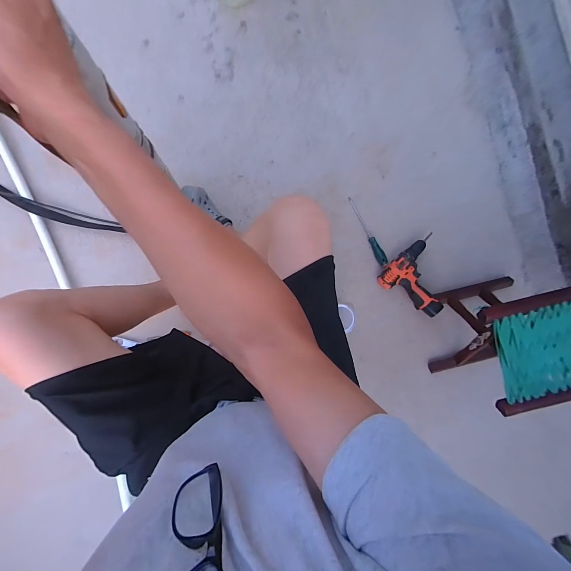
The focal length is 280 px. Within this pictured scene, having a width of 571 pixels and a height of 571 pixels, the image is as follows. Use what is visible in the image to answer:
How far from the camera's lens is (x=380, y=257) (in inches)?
34.56

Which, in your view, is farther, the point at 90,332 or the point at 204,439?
the point at 90,332

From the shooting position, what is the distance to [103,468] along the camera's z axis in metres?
0.44

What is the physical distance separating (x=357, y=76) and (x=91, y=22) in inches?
32.21

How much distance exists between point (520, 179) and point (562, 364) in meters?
0.57

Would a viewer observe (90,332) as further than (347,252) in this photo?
No

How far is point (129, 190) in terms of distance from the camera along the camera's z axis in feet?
0.70

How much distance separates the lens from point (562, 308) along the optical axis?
68.8 cm

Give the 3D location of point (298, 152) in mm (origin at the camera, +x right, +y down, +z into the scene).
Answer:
(41, -412, 868)

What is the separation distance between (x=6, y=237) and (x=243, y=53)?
0.91 m

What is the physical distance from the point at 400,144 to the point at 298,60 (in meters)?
0.42

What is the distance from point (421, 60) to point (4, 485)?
1.79 metres

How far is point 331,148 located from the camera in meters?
0.87

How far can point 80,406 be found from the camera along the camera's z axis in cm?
42.0

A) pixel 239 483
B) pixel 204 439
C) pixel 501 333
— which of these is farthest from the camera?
pixel 501 333

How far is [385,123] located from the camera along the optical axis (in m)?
0.91

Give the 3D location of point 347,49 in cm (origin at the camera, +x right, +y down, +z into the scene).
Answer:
(19.8, -75.0, 89.2)

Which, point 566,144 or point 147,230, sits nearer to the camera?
point 147,230

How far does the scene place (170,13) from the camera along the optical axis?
0.85 metres

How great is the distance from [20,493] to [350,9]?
1.78m

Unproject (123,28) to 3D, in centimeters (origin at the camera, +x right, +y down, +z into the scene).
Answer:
(-48.4, -76.5, 83.8)

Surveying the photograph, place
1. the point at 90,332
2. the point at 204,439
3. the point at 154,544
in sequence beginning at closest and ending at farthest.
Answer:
the point at 154,544 < the point at 204,439 < the point at 90,332

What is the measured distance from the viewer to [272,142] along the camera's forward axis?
865 millimetres
